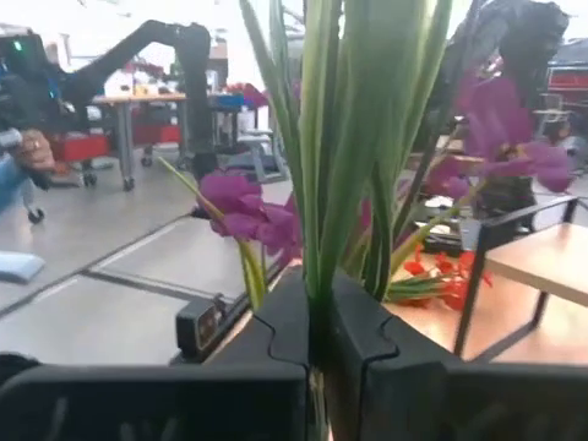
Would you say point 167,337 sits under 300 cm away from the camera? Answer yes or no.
yes
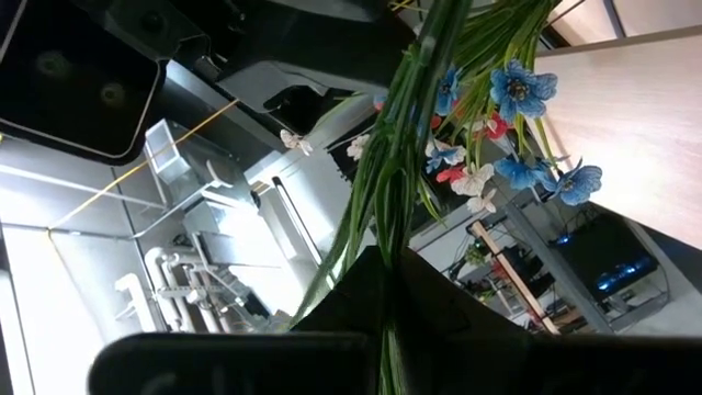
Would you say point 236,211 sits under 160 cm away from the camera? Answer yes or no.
no
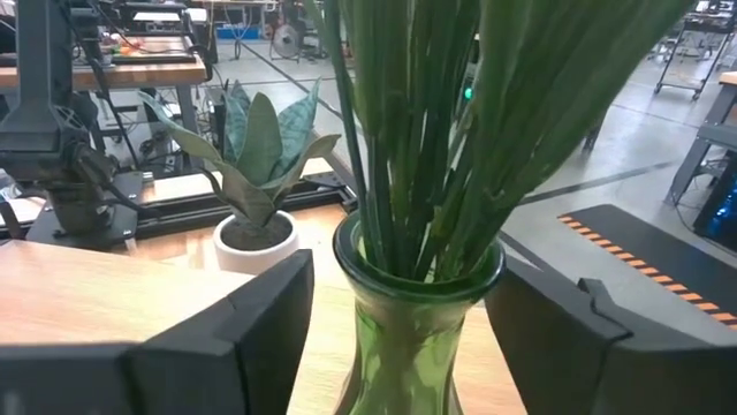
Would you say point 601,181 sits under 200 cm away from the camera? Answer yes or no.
no
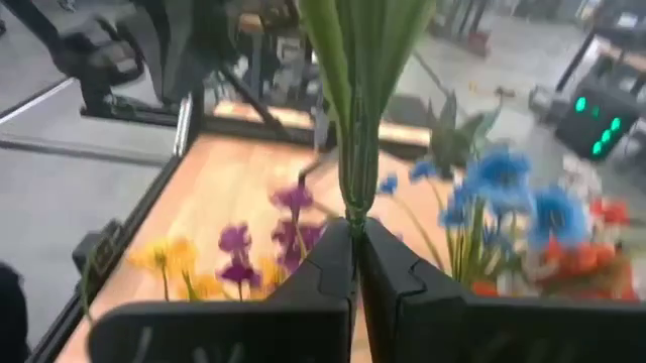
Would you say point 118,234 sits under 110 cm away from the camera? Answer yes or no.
yes
